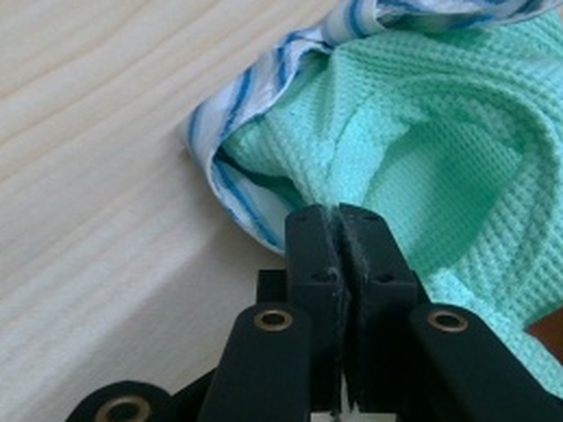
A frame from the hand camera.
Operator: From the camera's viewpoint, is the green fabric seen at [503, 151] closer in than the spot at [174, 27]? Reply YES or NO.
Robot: YES
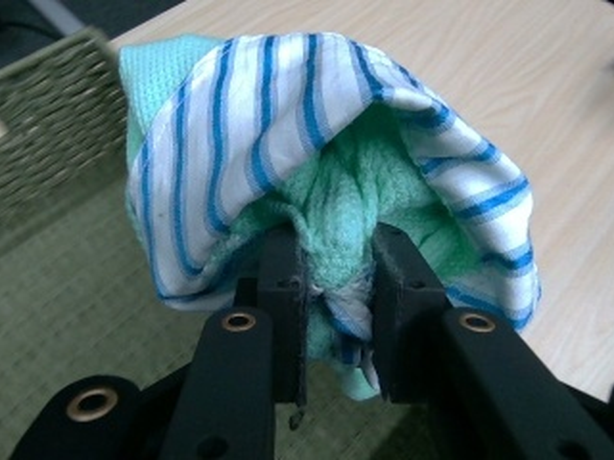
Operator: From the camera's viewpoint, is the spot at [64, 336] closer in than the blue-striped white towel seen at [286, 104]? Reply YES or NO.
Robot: NO
